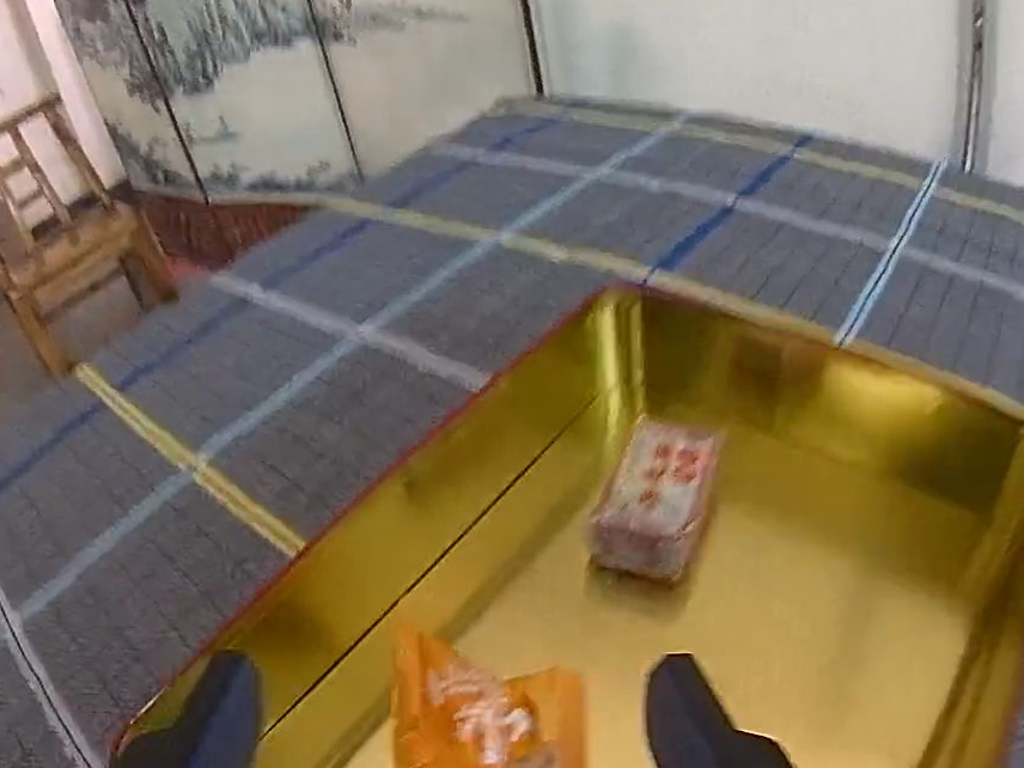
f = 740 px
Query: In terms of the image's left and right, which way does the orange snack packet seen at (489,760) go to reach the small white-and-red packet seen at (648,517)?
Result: Right.
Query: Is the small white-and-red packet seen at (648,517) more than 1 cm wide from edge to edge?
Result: Yep.
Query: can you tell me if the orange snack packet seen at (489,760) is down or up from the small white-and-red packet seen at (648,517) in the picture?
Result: Down.
